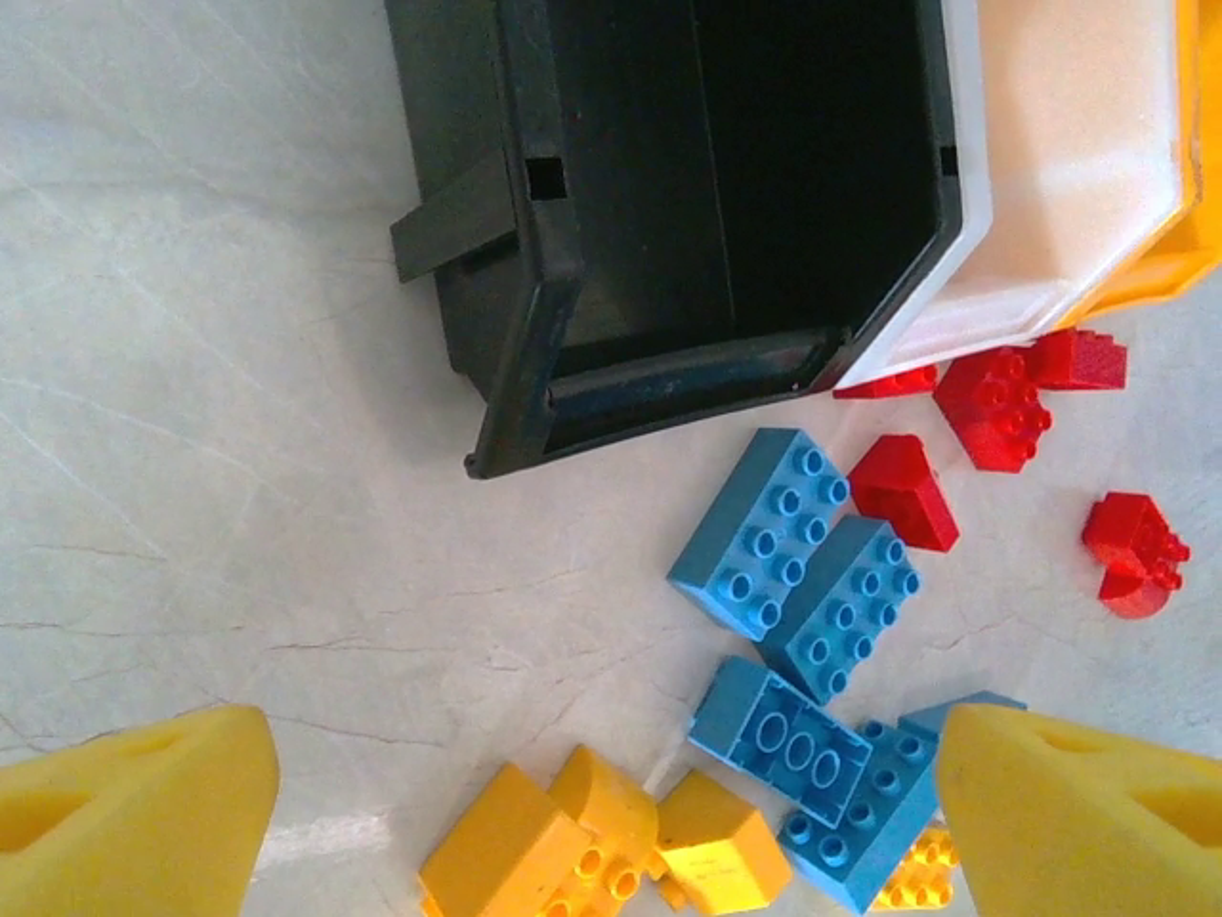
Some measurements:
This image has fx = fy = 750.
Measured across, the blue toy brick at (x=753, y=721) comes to 3.0 centimeters.
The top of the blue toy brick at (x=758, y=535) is 2.4 centimeters above the work surface.
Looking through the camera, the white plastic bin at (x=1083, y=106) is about 25.7 centimeters away.
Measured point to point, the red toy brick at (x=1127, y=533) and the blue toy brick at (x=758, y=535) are 24.7 centimeters apart.
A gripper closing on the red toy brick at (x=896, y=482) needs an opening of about 3.0 centimeters.
